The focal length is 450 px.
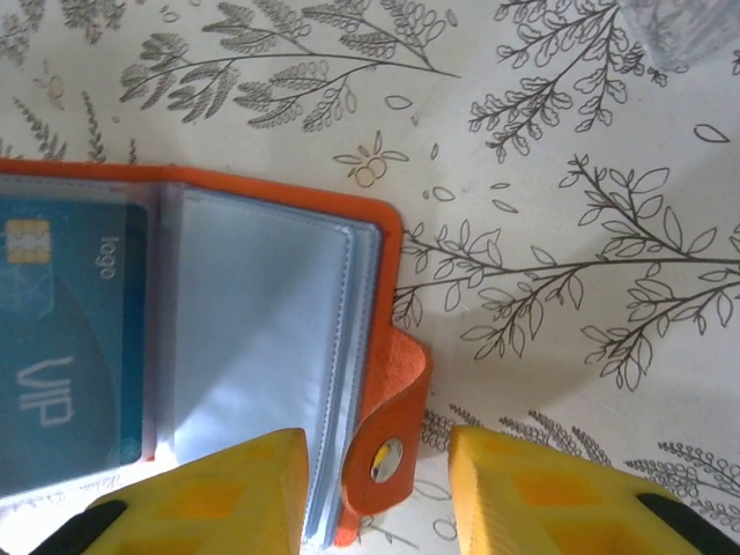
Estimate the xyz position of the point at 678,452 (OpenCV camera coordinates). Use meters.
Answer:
(0.061, 0.035, 0.090)

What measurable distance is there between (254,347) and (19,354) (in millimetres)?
61

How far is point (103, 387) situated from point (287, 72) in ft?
0.347

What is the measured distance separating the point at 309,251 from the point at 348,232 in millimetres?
13

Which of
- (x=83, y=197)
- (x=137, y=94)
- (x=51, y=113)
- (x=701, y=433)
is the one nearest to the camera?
(x=701, y=433)

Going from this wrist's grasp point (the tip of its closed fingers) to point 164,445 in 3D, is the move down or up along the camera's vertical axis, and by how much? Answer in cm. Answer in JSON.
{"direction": "down", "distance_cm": 2.3}

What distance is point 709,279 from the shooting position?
0.271 feet

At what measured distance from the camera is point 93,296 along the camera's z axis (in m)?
0.126

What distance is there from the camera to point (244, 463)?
0.246 feet

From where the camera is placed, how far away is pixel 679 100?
0.263ft

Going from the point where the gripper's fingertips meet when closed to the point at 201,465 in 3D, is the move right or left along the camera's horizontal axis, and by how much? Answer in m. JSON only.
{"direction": "left", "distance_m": 0.030}

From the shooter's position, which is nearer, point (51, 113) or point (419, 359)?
point (419, 359)

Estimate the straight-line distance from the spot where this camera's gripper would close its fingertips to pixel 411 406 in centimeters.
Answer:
1.2

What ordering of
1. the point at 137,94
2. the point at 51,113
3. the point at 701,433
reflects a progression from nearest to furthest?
the point at 701,433, the point at 137,94, the point at 51,113

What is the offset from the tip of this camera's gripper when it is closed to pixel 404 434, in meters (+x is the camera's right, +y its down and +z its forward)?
(0.006, -0.001, 0.007)

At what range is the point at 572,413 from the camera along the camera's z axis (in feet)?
0.322

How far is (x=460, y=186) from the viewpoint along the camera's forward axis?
0.101m

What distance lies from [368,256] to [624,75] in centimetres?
6.3

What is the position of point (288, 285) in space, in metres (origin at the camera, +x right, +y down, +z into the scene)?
(-0.023, 0.002, 0.120)

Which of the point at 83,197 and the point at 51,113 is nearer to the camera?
the point at 83,197

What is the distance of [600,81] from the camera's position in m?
0.085

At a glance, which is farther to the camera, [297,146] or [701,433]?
[297,146]

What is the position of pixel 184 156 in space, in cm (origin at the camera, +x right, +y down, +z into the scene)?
(-5.8, -3.7, 13.7)

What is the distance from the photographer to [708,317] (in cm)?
8.4

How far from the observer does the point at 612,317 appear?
91 millimetres

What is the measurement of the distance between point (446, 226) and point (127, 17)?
12.0 centimetres

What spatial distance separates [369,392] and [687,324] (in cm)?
7.2
